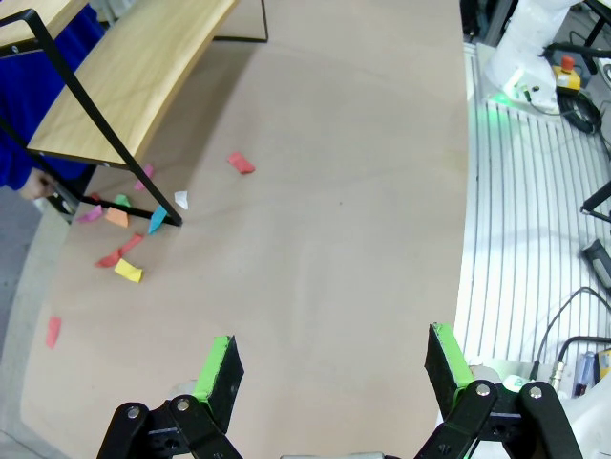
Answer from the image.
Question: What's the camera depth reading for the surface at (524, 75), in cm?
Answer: 66.9 centimetres

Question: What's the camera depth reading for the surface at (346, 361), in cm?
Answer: 40.5 centimetres

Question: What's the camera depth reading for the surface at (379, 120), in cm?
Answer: 53.3 centimetres

